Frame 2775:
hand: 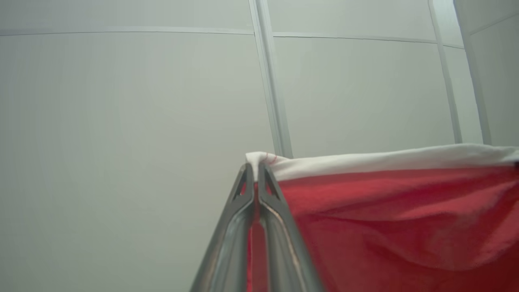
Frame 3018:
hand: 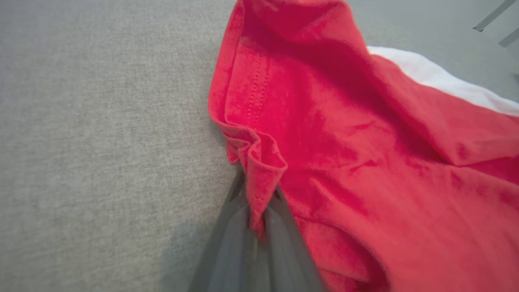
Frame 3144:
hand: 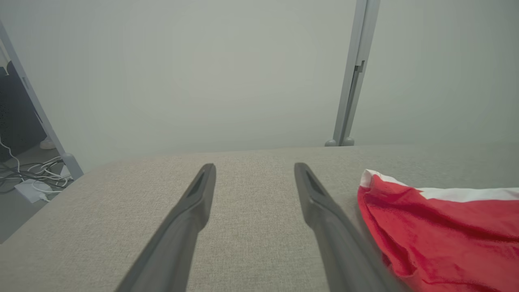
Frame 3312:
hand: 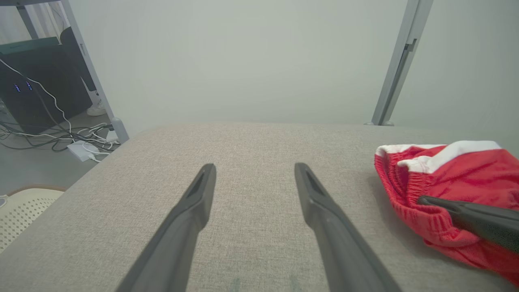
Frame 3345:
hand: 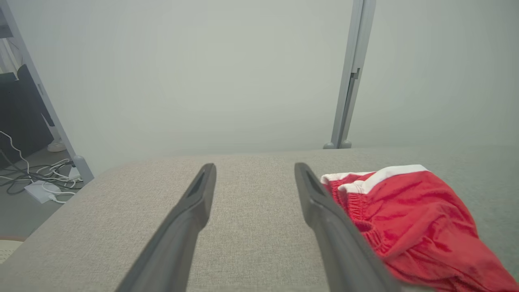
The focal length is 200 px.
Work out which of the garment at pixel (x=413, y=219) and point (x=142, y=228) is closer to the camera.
The closer one is the garment at pixel (x=413, y=219).
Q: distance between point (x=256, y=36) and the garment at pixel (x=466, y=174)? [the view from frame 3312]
57.1 centimeters
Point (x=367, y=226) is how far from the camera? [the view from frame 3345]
Around 18.4 centimeters.
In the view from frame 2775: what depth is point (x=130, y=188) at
Around 56.7 centimeters.
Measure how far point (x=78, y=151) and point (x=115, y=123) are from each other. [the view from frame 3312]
About 48.3 centimeters.
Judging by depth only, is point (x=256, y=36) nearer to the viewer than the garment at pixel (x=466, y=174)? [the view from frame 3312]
No.
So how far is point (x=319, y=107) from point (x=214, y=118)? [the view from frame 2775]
Around 38.8 centimeters, point to point.
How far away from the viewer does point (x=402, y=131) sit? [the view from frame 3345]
75.2 centimeters or so.
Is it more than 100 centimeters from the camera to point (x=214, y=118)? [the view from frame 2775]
No.
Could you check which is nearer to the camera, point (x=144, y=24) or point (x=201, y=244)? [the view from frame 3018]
Point (x=201, y=244), by the look of it.
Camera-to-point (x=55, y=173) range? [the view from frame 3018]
Somewhere near 7.8 centimeters.
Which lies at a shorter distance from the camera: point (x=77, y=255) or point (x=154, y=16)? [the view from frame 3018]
point (x=77, y=255)
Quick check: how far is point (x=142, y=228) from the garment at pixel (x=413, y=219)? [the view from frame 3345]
31.9 centimeters or so.
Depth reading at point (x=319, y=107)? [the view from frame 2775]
73.1 centimeters from the camera.
